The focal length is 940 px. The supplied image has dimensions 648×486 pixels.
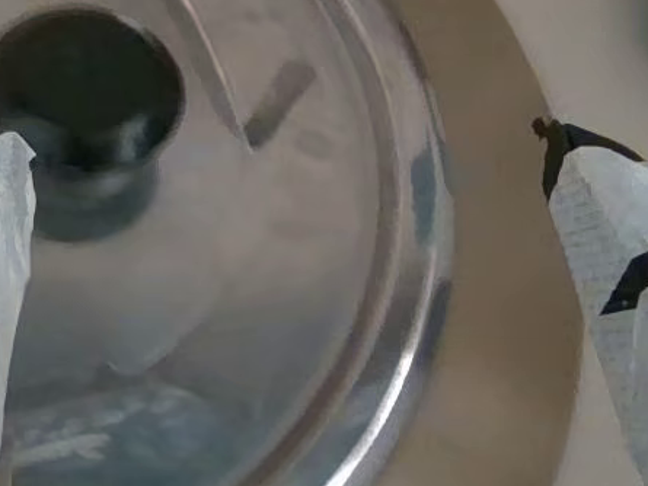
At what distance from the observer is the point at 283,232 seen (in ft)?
0.71

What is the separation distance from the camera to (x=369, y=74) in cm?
23.8

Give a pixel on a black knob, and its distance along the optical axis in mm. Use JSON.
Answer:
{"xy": [83, 86], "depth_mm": 192}

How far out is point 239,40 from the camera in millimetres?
237

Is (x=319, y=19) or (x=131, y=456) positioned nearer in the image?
(x=131, y=456)

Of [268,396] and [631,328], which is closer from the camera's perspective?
[631,328]

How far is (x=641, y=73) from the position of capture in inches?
10.65

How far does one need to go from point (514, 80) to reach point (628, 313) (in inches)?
6.23

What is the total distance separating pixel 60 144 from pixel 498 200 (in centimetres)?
10.6

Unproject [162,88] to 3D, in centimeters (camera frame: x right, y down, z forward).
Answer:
(-3.5, -3.3, 19.7)

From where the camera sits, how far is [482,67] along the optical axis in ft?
0.82

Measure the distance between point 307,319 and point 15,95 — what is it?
7.9 centimetres

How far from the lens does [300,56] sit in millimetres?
240

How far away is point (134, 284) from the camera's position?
0.20m

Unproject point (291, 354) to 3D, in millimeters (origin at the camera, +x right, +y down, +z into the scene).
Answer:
(-8, 24, 203)

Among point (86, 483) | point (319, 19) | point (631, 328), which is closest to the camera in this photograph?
point (631, 328)

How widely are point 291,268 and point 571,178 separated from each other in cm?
10.4

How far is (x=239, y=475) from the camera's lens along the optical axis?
0.617 feet
